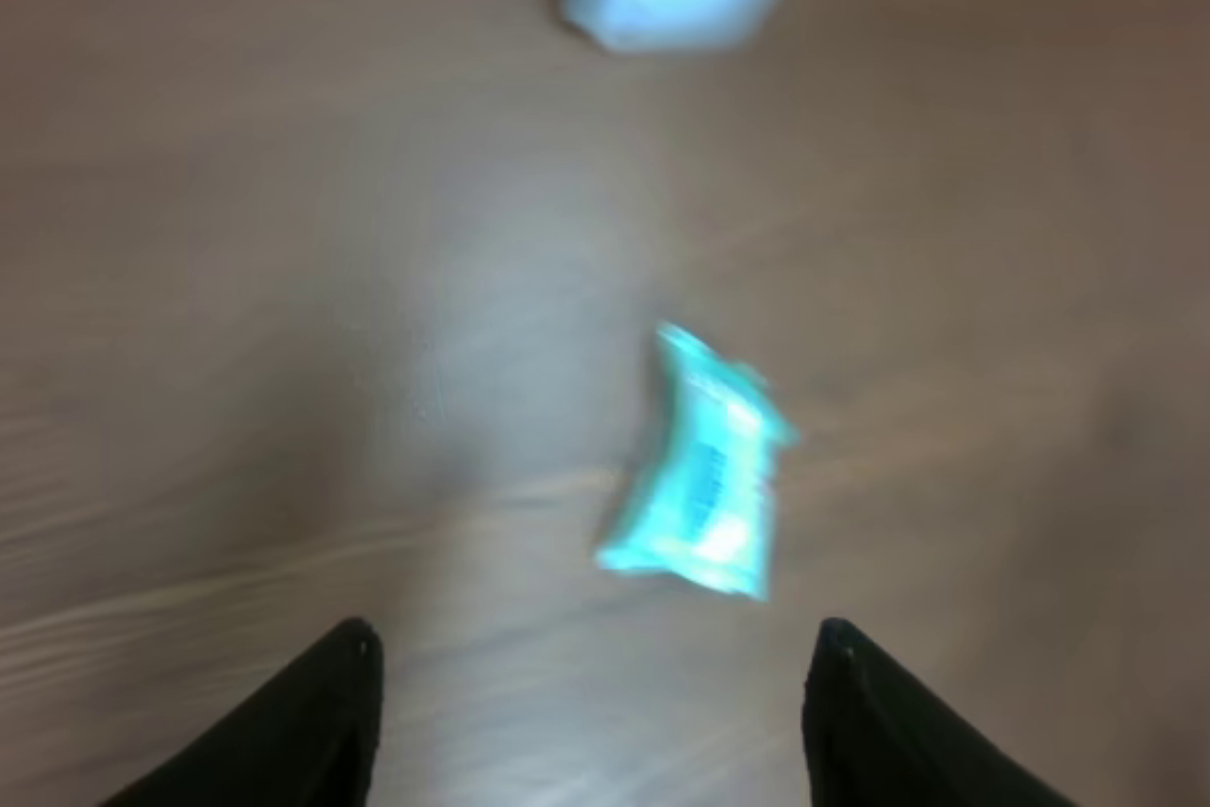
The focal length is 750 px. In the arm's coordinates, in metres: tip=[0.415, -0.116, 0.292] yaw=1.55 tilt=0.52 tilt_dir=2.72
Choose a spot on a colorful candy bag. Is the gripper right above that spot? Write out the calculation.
Colorful candy bag: pixel (696, 529)
Spot straight below the gripper: (453, 469)
Offset right in the image ~ 0.122 m
Offset up in the image ~ -0.028 m
Image right, in the arm's axes = (cos(yaw), sin(yaw)) = (cos(1.55), sin(1.55)) = (0.021, 1.000)
Image up, in the arm's axes = (-sin(yaw), cos(yaw)) = (-1.000, 0.021)
Move = offset right * image right + offset up * image up = 0.122 * (0.021, 1.000) + (-0.028) * (-1.000, 0.021) = (0.031, 0.121) m
New position = tip + move = (0.415, -0.116) + (0.031, 0.121) = (0.446, 0.005) m
Length of the move = sqrt(0.031**2 + 0.121**2) = 0.125 m
Lined up (within 0.02 m)? 0.125 >= 0.02, so no
